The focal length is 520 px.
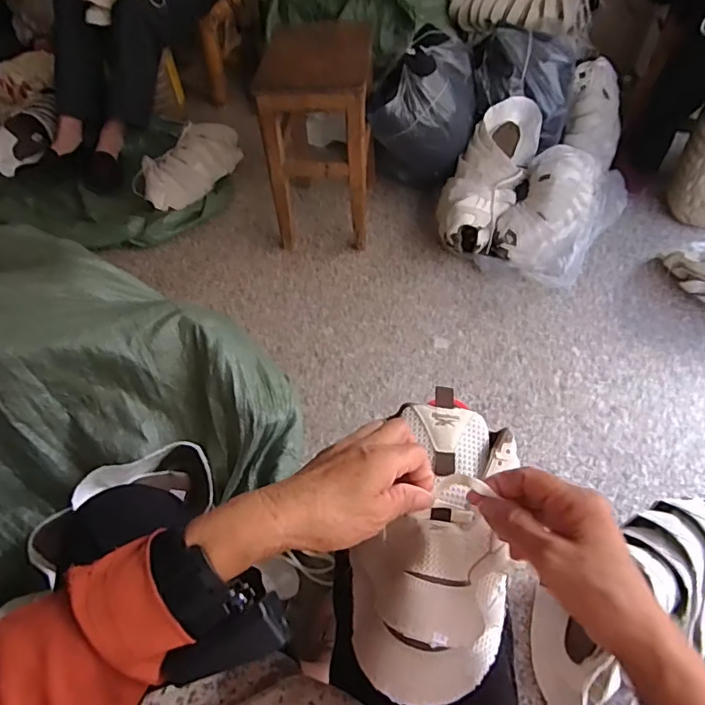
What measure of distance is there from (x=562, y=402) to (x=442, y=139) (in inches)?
27.19

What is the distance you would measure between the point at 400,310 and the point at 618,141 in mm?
859

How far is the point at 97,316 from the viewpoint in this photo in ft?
2.64

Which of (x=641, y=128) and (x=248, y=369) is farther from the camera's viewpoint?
(x=641, y=128)

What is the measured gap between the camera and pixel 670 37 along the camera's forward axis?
4.683ft

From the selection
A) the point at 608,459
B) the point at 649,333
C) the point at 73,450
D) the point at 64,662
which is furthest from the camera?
the point at 649,333

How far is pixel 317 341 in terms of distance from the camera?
1.13 metres

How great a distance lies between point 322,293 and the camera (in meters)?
1.22

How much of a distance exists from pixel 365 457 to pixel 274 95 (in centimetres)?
90.7

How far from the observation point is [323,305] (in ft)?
3.91

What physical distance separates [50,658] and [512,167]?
1.30m

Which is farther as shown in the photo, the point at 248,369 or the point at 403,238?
the point at 403,238

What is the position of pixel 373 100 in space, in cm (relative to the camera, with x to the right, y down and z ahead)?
(4.8, -58.9, 121.4)

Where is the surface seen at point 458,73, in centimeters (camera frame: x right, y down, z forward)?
(25.4, -66.8, 124.3)

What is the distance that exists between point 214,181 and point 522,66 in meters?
0.83

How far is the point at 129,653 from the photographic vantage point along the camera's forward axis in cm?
27.8

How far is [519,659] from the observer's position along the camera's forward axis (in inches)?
29.46

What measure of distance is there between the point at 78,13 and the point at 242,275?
842 millimetres

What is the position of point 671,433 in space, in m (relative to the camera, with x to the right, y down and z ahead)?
(0.599, 0.153, 0.970)

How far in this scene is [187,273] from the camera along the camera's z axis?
127.0 centimetres

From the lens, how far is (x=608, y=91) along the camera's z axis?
135.4cm

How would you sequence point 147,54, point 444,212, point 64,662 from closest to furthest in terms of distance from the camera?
point 64,662 → point 444,212 → point 147,54

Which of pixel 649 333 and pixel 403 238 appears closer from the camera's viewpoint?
pixel 649 333
